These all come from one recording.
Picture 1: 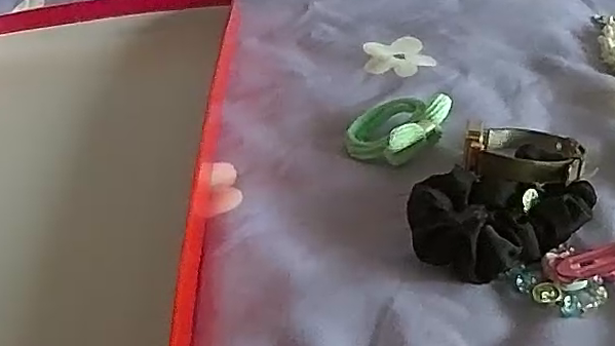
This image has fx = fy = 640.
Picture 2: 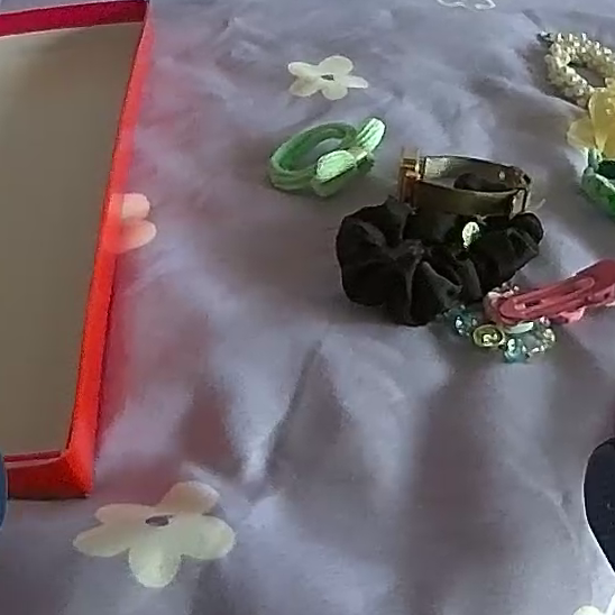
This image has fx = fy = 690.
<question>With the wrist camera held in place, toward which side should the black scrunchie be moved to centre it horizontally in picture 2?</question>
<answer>left</answer>
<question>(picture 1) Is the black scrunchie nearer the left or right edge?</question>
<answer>right</answer>
